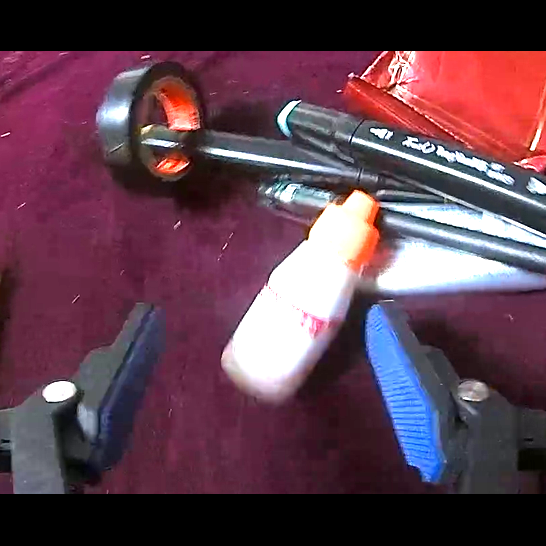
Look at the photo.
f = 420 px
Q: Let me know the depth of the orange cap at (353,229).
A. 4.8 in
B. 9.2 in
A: A. 4.8 in
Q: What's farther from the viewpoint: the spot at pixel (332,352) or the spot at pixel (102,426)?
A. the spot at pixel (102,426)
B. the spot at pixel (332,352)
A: B. the spot at pixel (332,352)
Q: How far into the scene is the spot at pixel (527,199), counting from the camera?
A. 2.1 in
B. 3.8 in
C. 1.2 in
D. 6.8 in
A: B. 3.8 in
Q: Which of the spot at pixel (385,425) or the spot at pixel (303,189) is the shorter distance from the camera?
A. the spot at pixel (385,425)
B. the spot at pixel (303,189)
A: A. the spot at pixel (385,425)
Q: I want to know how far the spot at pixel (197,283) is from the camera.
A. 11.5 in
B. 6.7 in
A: B. 6.7 in
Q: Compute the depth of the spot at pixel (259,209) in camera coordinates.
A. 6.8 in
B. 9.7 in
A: A. 6.8 in
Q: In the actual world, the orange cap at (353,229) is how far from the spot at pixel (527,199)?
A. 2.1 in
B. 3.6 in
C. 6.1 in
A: A. 2.1 in
